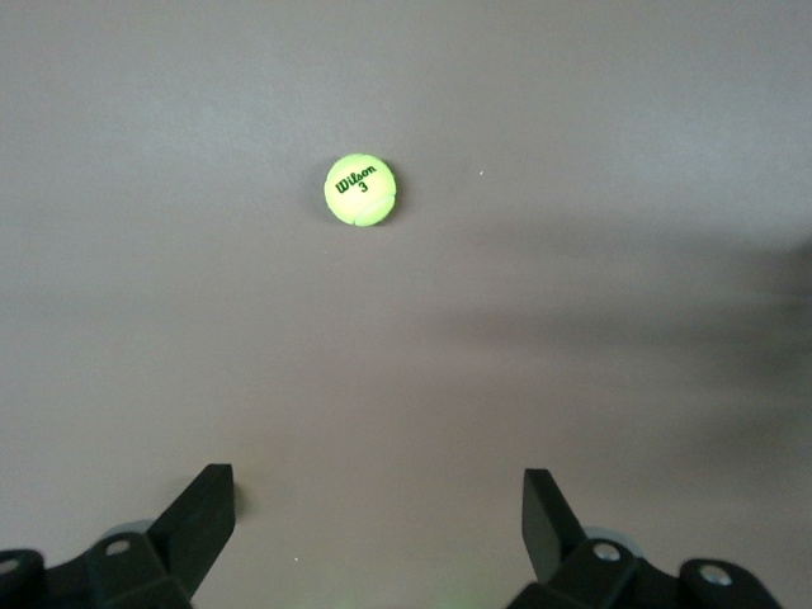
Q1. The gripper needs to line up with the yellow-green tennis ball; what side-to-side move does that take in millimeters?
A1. 36mm to the left, more or less.

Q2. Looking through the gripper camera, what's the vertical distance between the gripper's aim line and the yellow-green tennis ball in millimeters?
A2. Around 149mm up, I think.

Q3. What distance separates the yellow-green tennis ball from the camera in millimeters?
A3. 450mm or so.

